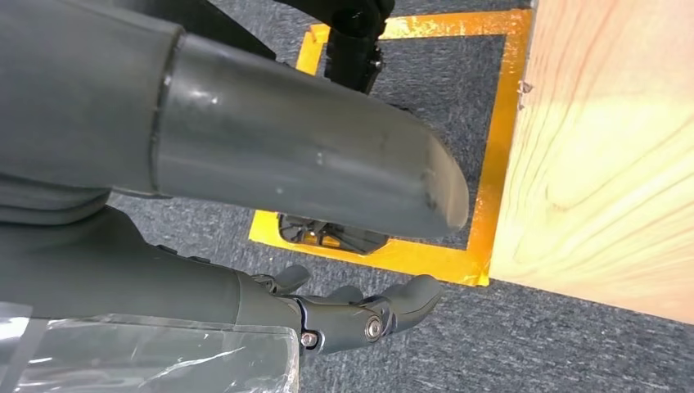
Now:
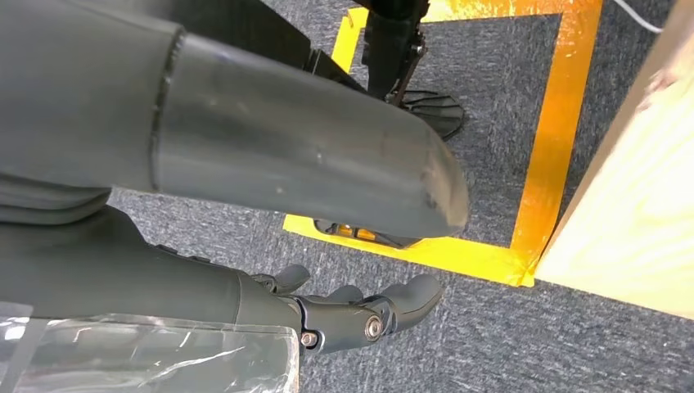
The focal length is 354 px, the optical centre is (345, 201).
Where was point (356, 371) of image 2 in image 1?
[323, 377]
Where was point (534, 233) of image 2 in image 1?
[488, 236]
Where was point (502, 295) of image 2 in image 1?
[460, 296]
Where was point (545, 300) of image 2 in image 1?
[499, 298]
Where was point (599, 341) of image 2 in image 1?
[547, 333]
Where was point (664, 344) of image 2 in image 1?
[602, 332]
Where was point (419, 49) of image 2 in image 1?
[377, 64]
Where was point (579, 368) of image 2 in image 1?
[530, 359]
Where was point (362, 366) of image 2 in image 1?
[330, 372]
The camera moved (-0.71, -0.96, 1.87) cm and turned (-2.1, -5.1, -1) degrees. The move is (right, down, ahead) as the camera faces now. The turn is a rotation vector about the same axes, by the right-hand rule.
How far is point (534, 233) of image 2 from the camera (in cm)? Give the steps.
Match in image 1: (488, 236)
Lens distortion: small
Without the rotation = (488, 236) rotated by (2.1, 5.1, 1) degrees = (525, 227)
Parallax in x = 525 - 534 = -9 px, too small to triangulate
Depth ≈ 58.8 cm
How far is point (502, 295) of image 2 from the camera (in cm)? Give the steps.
Match in image 1: (460, 296)
Lens distortion: small
Without the rotation = (460, 296) rotated by (2.1, 5.1, 1) degrees = (493, 287)
Parallax in x = 493 - 502 = -9 px, too small to triangulate
Depth ≈ 58.7 cm
